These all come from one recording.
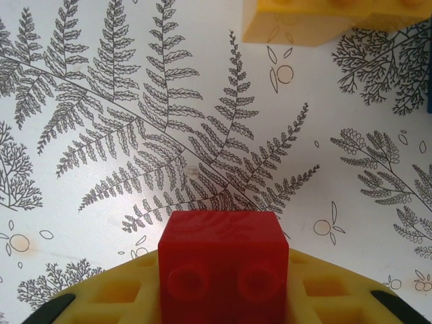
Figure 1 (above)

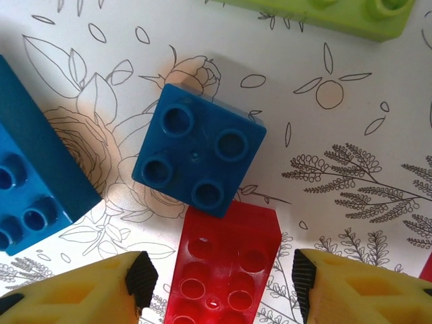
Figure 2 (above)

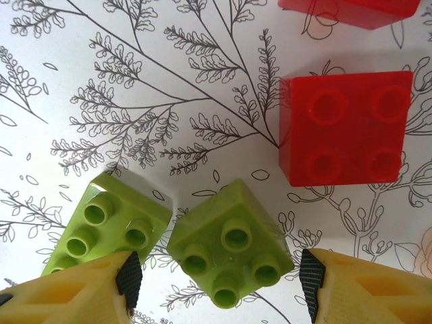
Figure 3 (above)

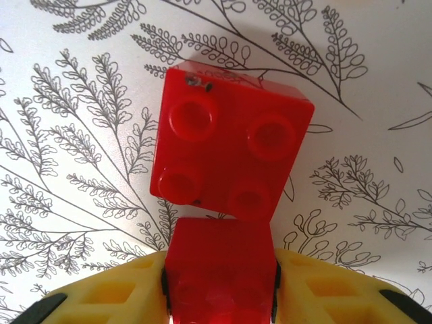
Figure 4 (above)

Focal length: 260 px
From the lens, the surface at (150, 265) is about eight centimetres away.
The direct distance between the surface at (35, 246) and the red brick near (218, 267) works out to eight centimetres.
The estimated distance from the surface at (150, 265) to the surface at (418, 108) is nine centimetres.
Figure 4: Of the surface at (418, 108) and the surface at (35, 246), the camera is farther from the surface at (35, 246).
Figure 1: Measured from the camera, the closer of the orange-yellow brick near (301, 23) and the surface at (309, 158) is the orange-yellow brick near (301, 23).
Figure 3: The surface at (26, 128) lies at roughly ten centimetres from the camera.
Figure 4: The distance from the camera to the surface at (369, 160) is eight centimetres.
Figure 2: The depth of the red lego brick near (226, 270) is nine centimetres.
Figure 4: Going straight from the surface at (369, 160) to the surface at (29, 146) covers eleven centimetres.
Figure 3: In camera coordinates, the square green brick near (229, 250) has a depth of eight centimetres.
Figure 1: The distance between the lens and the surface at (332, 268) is seven centimetres.
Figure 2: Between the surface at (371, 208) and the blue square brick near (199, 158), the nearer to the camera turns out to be the blue square brick near (199, 158).
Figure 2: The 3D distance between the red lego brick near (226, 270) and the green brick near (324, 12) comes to nine centimetres.
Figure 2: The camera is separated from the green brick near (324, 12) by seven centimetres.
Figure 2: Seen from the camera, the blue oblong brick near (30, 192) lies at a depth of nine centimetres.
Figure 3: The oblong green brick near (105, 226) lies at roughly ten centimetres from the camera.
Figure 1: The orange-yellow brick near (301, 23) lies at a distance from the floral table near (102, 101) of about eight centimetres.
